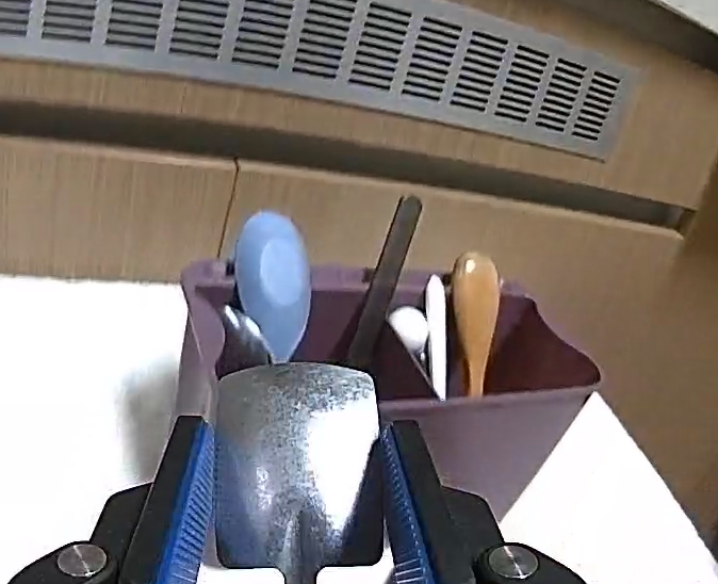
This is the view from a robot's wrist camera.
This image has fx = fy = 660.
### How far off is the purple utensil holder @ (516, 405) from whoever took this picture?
26.8 centimetres

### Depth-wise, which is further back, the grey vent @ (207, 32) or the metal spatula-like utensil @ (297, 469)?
the grey vent

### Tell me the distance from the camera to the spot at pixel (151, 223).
40.6 centimetres

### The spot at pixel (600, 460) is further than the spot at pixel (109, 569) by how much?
34.1 centimetres

